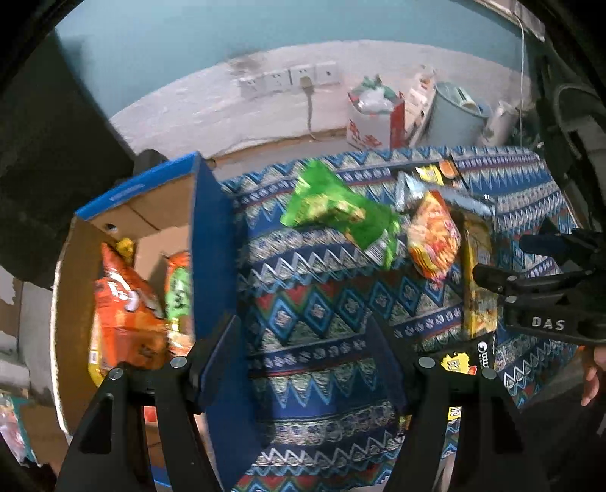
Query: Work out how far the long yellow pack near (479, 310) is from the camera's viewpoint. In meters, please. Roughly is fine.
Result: Roughly 0.18 m.
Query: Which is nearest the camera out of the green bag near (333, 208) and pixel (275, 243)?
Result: The green bag near (333, 208).
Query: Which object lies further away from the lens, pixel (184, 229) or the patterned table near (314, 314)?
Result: Pixel (184, 229) lies farther out.
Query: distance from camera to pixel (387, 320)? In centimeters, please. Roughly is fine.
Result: About 20 cm.
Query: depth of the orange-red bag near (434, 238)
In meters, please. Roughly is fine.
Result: That's 0.19 m.
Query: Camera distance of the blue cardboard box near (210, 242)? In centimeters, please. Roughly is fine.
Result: It's about 18 cm away.
